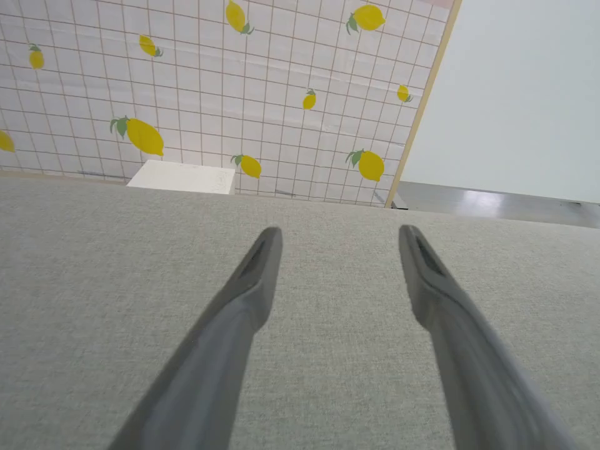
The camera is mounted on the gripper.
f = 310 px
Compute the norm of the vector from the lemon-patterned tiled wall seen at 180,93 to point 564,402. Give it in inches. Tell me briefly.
The distance from the lemon-patterned tiled wall seen at 180,93 to point 564,402 is 32.6 in.
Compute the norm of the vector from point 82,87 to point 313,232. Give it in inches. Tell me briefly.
The distance from point 82,87 to point 313,232 is 28.3 in.
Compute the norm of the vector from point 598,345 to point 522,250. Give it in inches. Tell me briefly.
The distance from point 598,345 to point 522,250 is 5.1 in.
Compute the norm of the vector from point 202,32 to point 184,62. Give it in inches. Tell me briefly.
The distance from point 202,32 to point 184,62 is 3.0 in.
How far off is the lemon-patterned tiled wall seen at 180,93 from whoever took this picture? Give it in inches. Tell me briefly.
The depth of the lemon-patterned tiled wall seen at 180,93 is 28.5 in.
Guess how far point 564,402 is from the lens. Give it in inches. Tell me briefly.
Measured from the camera, point 564,402 is 7.3 in away.
